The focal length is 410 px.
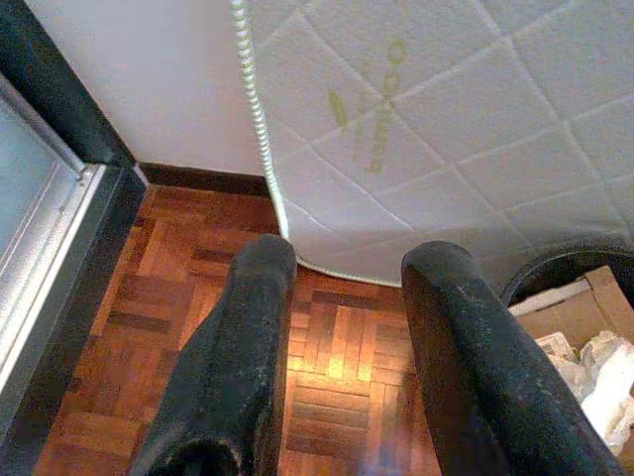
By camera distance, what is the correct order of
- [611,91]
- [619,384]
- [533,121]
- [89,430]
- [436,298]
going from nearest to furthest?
[436,298] < [611,91] < [533,121] < [619,384] < [89,430]

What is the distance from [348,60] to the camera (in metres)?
0.311

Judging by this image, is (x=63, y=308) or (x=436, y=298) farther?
(x=63, y=308)

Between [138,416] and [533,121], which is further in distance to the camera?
[138,416]

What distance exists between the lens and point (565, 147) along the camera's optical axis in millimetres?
354

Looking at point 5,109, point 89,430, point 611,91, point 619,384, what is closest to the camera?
point 611,91

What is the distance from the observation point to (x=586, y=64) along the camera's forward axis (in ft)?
0.919

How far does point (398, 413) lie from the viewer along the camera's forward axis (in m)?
0.655

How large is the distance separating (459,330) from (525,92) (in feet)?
0.993

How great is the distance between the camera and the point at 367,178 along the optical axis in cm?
44.6

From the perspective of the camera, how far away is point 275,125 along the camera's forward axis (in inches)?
15.51

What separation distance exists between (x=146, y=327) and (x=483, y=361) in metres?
0.767

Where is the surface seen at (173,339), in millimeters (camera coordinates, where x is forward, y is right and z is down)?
(720, -264, 185)

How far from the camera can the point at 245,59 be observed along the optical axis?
1.073ft

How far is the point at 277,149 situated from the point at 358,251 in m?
0.258

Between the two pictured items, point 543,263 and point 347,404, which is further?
point 347,404

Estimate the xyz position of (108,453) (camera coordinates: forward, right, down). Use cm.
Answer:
(64.0, -34.0, 34.7)

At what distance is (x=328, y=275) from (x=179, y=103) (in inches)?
15.16

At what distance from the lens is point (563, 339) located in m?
0.523

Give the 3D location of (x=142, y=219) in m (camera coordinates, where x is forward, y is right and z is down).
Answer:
(0.823, -0.366, -0.033)

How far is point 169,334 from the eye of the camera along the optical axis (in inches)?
28.51

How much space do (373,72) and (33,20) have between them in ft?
1.530

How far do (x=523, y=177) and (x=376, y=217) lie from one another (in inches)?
7.05
